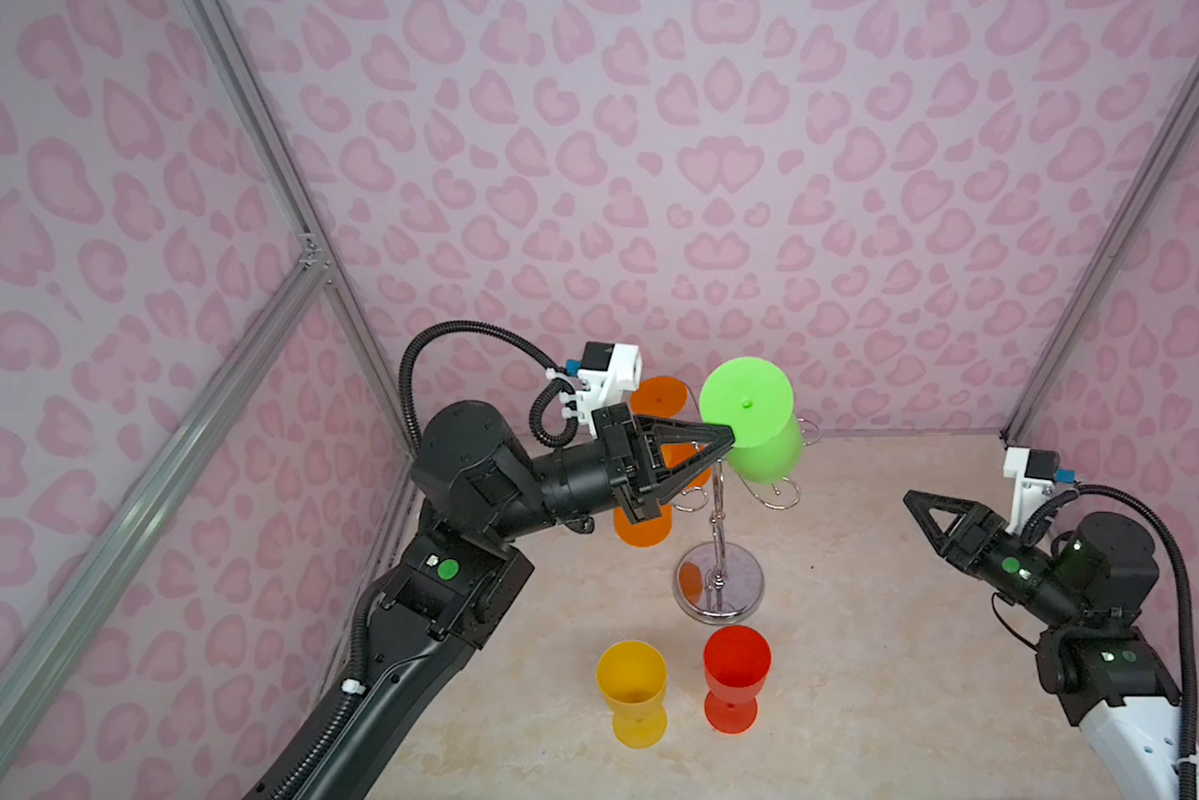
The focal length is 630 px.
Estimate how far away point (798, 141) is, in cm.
87.0
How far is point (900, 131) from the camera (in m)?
0.858
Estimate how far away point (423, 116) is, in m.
0.833
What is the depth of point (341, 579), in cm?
103.4
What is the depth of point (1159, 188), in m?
0.869
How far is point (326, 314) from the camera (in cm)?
98.9
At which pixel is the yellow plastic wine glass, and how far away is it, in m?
(633, 674), 0.808 m
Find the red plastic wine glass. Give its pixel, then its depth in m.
(737, 659), 0.771 m
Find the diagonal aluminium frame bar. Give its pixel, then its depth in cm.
(252, 354), 77.9 cm
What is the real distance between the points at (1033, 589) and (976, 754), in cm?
36.5
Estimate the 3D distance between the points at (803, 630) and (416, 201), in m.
0.858
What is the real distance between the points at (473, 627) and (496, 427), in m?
0.148
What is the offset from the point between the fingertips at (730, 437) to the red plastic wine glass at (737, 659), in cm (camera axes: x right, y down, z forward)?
2.9, 25.0, 26.7
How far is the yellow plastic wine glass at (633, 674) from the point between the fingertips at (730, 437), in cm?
42.4
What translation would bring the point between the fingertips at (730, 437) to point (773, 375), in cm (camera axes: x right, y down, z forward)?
3.4, -5.0, -0.2
